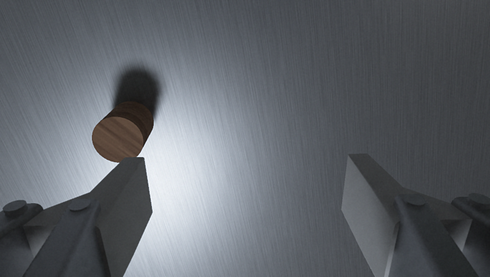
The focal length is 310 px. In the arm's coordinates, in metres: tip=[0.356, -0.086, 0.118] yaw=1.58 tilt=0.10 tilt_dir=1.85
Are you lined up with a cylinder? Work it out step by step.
Cylinder: at (123, 131)
Spot straight below the gripper: (227, 97)
Gap right in the picture ≈ -0.064 m
Gap up in the picture ≈ -0.009 m
Picture right, in the arm's axes = (cos(yaw), sin(yaw)) = (cos(1.58), sin(1.58)) = (-0.009, 1.000)
Picture up, in the arm's axes = (-sin(yaw), cos(yaw)) = (-1.000, -0.009)
Move = gap right × picture right + gap up × picture up = -0.064 × (-0.009, 1.000) + (-0.009) × (-1.000, -0.009) = (0.010, -0.064) m
Goal = tip + move = (0.356, -0.086) + (0.010, -0.064) = (0.366, -0.150) m
Length of the move = √(0.010² + (-0.064)²) = 0.065 m
Lined up (within 0.02 m)? 0.065 ≥ 0.02, so no
